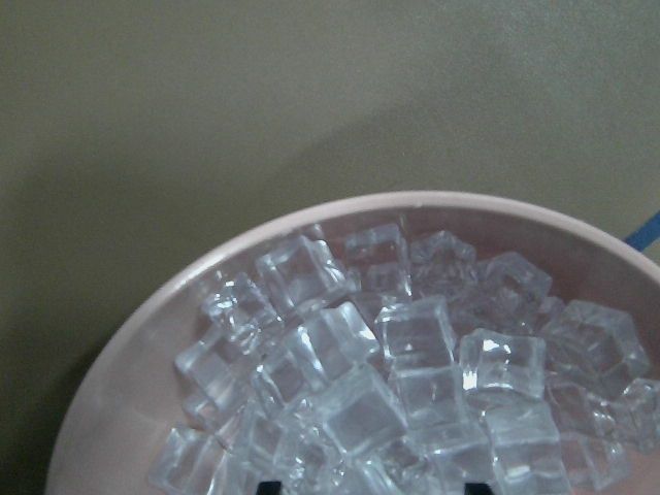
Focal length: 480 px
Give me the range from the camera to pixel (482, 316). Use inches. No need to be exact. Close to 7 inches.
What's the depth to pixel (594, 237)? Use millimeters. Somewhere near 117 millimeters.
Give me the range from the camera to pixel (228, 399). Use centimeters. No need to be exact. 18 centimeters from the camera.
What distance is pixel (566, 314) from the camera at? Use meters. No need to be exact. I'd estimate 0.17 meters.
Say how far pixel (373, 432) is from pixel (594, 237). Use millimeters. Around 96 millimeters.
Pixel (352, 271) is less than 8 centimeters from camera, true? no
